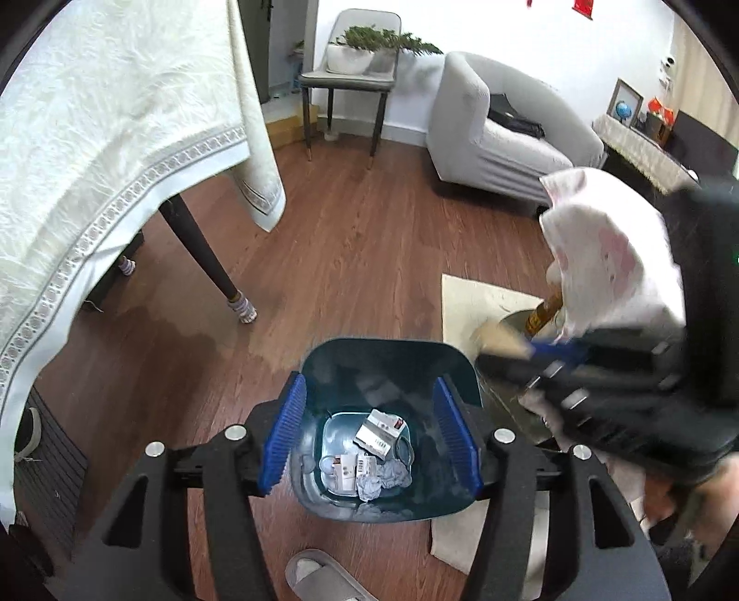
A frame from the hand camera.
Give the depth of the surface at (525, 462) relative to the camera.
around 6.4 centimetres

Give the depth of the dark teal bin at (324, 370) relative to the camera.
around 39.6 centimetres

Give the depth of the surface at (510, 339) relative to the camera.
around 15.4 centimetres

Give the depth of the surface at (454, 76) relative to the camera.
around 77.1 centimetres

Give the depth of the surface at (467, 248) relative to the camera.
around 94.0 centimetres

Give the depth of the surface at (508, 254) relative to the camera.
around 95.7 centimetres

